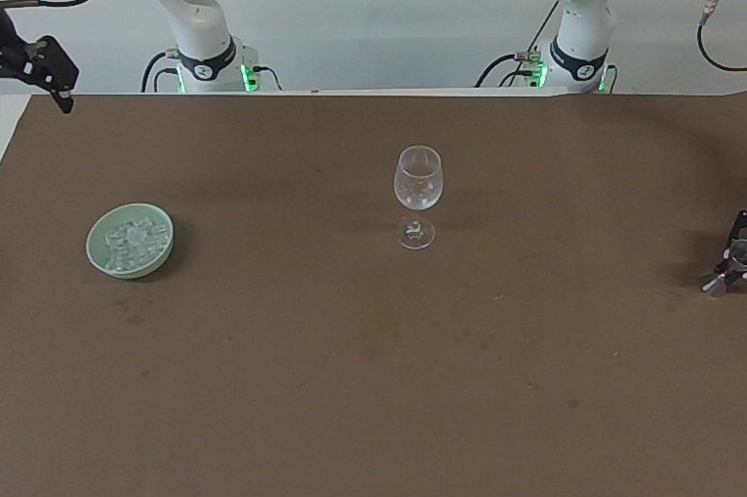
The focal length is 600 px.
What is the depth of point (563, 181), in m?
1.124
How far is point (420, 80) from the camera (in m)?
2.043
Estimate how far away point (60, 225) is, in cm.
104.5
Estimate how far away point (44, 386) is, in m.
0.880
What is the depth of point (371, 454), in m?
0.834
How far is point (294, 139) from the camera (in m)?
1.174
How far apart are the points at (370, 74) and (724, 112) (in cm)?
111.6
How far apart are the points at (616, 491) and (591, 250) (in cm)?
38.7
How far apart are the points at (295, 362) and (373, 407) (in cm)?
13.9
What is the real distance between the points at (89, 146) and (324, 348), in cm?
62.7
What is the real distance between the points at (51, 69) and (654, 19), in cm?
175.8
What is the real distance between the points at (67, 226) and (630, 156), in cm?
103.9
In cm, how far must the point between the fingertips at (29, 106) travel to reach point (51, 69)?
10.1
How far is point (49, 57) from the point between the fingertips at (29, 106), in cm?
11.5
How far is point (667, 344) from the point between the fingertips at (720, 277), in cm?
14.3
